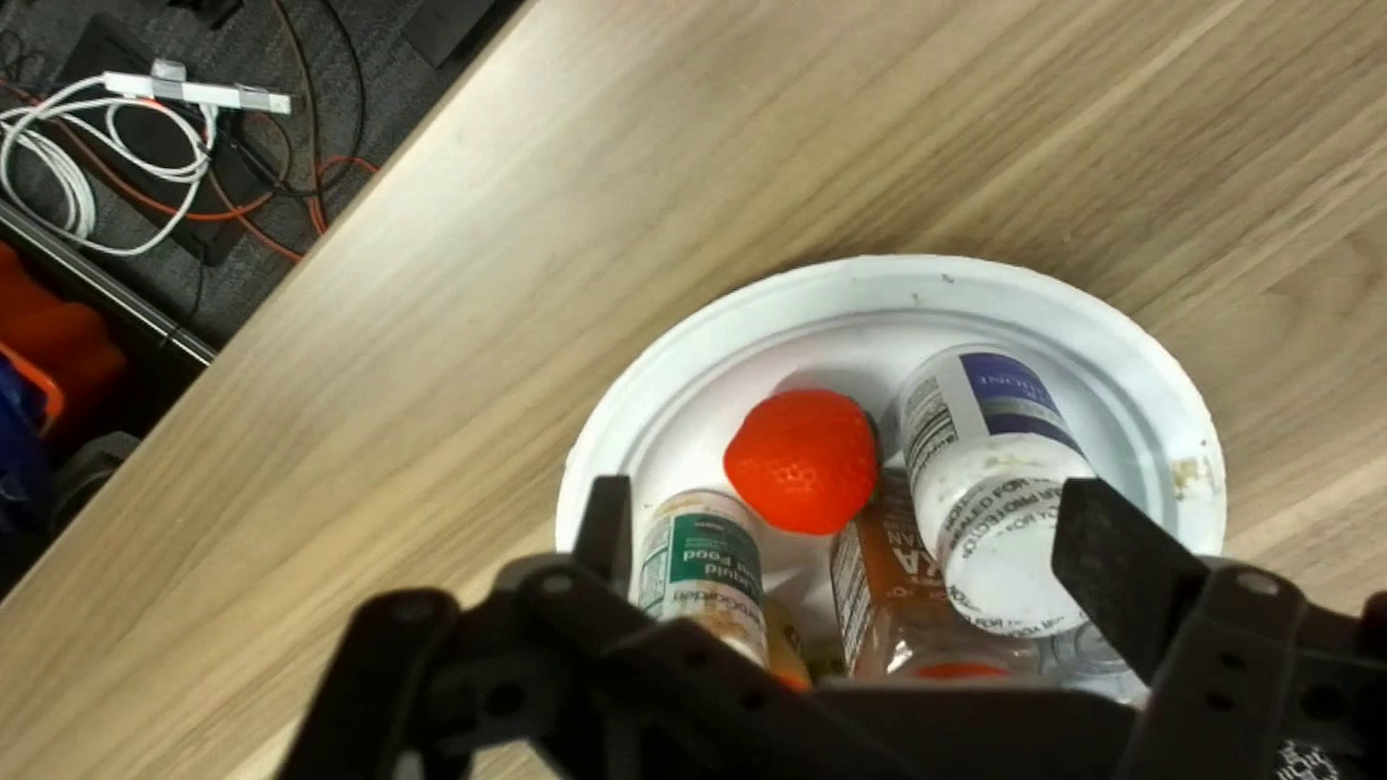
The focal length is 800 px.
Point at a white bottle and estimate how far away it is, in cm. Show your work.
Pixel: (994, 456)
Edge pixels: (916, 508), (1092, 473)
Span in the image = √((1092 − 916)² + (508 − 473)²) = 179 px
Actual span ≈ 4.2 cm
Distance = focal length × actual span / span in the image = 800 × 4.2 / 179 = 18.8 cm
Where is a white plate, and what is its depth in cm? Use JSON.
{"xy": [835, 323], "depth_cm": 24.0}
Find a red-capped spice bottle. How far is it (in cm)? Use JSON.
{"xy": [907, 637], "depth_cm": 19.9}
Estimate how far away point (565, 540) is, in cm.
27.0
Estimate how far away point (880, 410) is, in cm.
26.3
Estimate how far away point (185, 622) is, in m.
0.325
